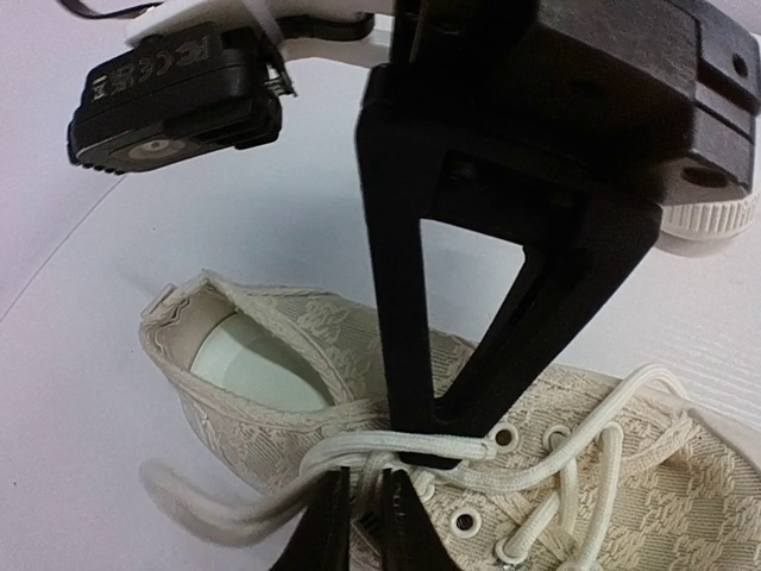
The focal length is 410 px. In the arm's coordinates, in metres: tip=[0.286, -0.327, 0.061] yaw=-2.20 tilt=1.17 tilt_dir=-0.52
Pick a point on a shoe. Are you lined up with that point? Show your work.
Shoe: at (603, 472)
Spot straight below the gripper: (371, 483)
Error right in the image ≈ 0.060 m
Error up in the image ≈ -0.004 m
Image right, in the arm's axes = (cos(yaw), sin(yaw)) = (cos(-2.20), sin(-2.20)) = (-0.589, -0.808)
Image up, in the arm's axes = (-sin(yaw), cos(yaw)) = (0.808, -0.589)
Move = error right · image right + error up · image up = 0.060 · (-0.589, -0.808) + (-0.004) · (0.808, -0.589) = (-0.039, -0.046) m
Target = tip + move = (0.286, -0.327) + (-0.039, -0.046) = (0.247, -0.373) m
Distance to move = √((-0.039)² + (-0.046)²) = 0.060 m
Lined up (within 0.02 m)? 0.060 ≥ 0.02, so no
